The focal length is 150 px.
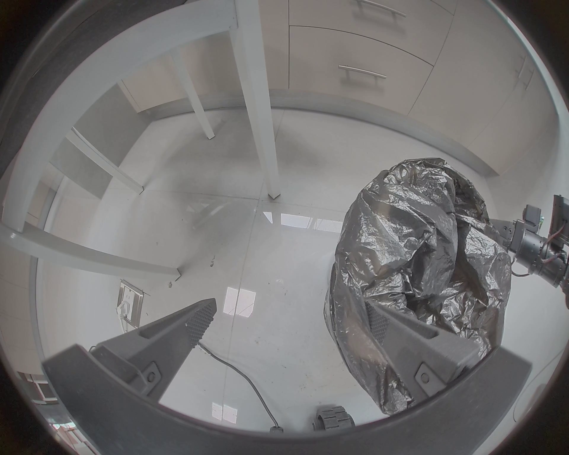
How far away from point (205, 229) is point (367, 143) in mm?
609

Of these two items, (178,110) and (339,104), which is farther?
(178,110)

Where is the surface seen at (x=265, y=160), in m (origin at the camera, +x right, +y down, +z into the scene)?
(-0.033, -0.122, 0.263)

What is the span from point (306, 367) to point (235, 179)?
516 mm

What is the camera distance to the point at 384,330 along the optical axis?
6.2cm

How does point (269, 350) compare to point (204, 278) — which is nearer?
point (269, 350)

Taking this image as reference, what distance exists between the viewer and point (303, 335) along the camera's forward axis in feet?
0.95

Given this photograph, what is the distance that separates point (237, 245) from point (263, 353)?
25.6 centimetres

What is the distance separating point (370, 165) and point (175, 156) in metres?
0.70

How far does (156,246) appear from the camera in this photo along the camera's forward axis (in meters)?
0.36

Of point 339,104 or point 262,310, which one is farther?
point 339,104

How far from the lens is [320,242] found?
360 mm

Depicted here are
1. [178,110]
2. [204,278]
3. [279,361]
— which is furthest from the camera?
[178,110]

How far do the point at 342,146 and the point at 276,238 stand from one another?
15.25 inches

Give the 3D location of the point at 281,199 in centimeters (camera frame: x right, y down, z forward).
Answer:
(-0.8, -7.4, 40.0)

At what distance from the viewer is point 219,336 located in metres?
0.29

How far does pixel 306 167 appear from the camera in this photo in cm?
43.5

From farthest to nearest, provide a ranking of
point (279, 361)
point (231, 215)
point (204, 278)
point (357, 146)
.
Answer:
point (357, 146) → point (231, 215) → point (204, 278) → point (279, 361)

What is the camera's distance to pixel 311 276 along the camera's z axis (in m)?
0.33

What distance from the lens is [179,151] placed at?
1.574 ft

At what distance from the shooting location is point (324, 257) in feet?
1.14

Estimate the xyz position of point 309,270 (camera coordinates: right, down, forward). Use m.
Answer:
(0.058, 0.097, 0.339)

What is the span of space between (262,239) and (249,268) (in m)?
0.07
